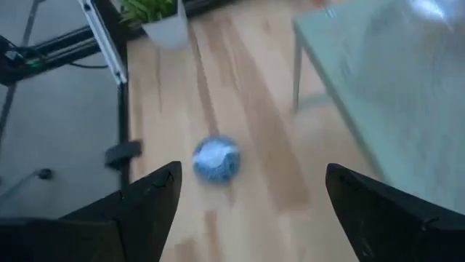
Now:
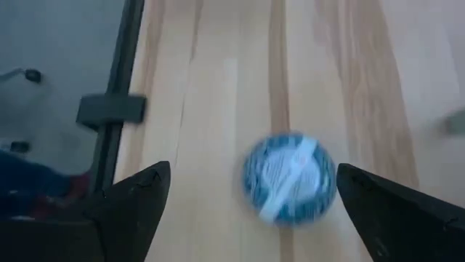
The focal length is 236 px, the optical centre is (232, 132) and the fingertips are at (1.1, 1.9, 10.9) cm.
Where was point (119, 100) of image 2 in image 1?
[126, 146]
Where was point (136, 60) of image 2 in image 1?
[130, 122]
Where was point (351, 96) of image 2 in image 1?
[246, 106]
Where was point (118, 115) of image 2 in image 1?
[127, 154]
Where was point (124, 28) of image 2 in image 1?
[120, 106]
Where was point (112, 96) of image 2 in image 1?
[121, 145]
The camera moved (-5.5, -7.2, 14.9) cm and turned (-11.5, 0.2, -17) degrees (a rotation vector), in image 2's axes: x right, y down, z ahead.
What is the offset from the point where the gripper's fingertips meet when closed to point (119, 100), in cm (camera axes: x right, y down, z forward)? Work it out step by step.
Same point in image 1: (126, 146)
Lens distortion: small
Without the rotation = (126, 146) rotated by (11.5, -0.2, 17) degrees = (130, 66)
Shift in y = 66 − 100 = -34 px
Pixels from centre = 66 − 132 = -66 px
Depth = (focal length × move down − pixels from centre × move ahead) / shift = (236 × (-7.2) − (-66) × 14.9) / (-34) = (-1699.2 − (-983.4)) / (-34) = -715.8 / (-34) = 21.1 cm
Right of the camera = (x − centre x) × depth / focal length = (119 − 232) × 21.1 / 236 = -10.1 cm
Down from the camera = (y − centre y) × depth / focal length = (100 − 132) × 21.1 / 236 = -2.9 cm
From the fingertips = (right, down, depth) − fingertips = (-10.1, -2.9, 21.1) − (1.1, 1.9, 10.9) = (-11.2, -4.8, 10.2) cm
Between the fingers? no
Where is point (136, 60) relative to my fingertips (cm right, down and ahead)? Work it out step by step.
Same point in image 1: (130, 122)
Lens distortion: small
Without the rotation = (130, 122) rotated by (11.5, -0.2, 17) degrees = (140, 43)
Shift in y = 43 − 60 = -17 px
Pixels from centre = 43 − 132 = -89 px
Depth = (focal length × move down − pixels from centre × move ahead) / shift = (236 × (-7.2) − (-89) × 14.9) / (-17) = (-1699.2 − (-1326.1)) / (-17) = -373.1 / (-17) = 21.9 cm
Right of the camera = (x − centre x) × depth / focal length = (136 − 232) × 21.9 / 236 = -8.9 cm
Down from the camera = (y − centre y) × depth / focal length = (60 − 132) × 21.9 / 236 = -6.7 cm
From the fingertips = (right, down, depth) − fingertips = (-8.9, -6.7, 21.9) − (1.1, 1.9, 10.9) = (-10.0, -8.6, 11.0) cm
Between the fingers? no
